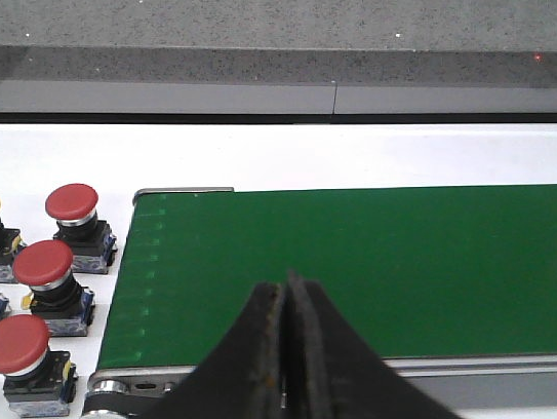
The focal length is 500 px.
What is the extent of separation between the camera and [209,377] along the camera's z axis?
0.224ft

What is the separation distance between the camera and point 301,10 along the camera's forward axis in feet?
1.903

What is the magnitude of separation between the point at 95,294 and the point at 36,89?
271 mm

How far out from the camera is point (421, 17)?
57.0cm

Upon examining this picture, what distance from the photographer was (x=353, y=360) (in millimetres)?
72

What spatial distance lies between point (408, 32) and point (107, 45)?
0.319 meters

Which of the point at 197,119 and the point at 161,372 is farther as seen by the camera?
the point at 197,119

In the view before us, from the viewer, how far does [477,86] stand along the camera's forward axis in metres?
0.558

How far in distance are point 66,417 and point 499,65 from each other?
51.0 centimetres

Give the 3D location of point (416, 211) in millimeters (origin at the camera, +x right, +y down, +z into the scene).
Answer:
(107, 1, 389)

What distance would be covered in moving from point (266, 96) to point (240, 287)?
0.290 m

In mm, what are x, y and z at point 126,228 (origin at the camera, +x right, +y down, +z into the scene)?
(-141, 17, 469)

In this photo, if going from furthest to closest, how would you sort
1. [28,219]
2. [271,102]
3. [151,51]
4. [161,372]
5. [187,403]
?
[271,102], [151,51], [28,219], [161,372], [187,403]

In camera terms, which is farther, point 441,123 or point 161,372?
point 441,123

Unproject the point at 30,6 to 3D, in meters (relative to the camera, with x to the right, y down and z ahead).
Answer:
(-0.282, -0.231, 0.575)

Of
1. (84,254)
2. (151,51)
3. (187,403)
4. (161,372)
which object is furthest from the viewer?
(151,51)

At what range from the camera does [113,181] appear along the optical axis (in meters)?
0.514

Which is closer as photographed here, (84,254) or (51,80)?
(84,254)

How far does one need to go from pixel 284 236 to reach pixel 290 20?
0.303 m

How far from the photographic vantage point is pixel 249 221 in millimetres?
381

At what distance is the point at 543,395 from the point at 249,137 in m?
0.373

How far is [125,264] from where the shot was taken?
0.354 m

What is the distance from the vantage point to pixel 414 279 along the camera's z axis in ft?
1.121
